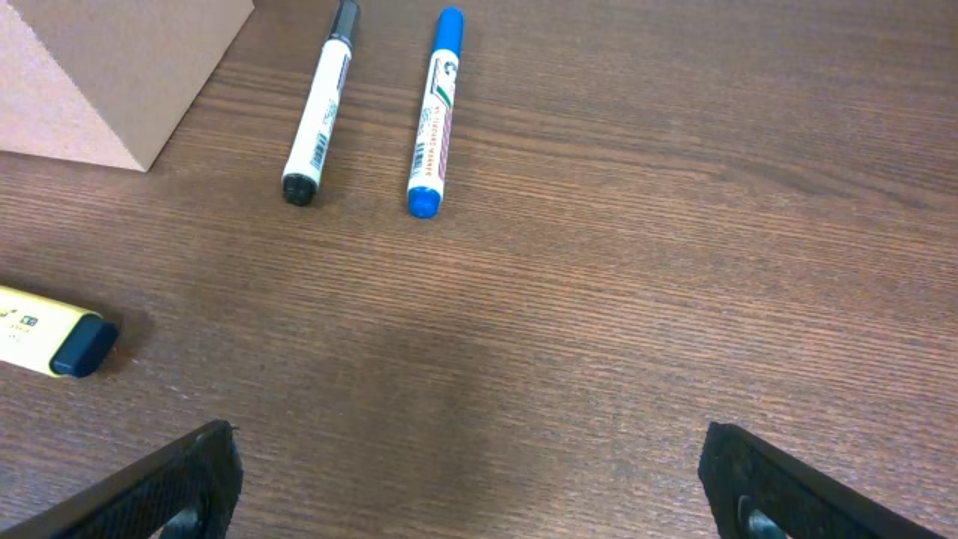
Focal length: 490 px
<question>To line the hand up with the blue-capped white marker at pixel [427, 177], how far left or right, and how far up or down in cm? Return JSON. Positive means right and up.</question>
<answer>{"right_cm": -2.1, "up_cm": 1.9}</answer>
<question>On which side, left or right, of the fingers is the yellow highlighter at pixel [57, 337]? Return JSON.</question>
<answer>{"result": "left"}</answer>
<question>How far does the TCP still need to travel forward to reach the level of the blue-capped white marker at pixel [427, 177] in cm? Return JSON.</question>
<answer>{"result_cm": 13.7}</answer>
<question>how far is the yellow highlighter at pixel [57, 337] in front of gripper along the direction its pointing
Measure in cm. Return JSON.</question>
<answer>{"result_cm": 7.5}</answer>
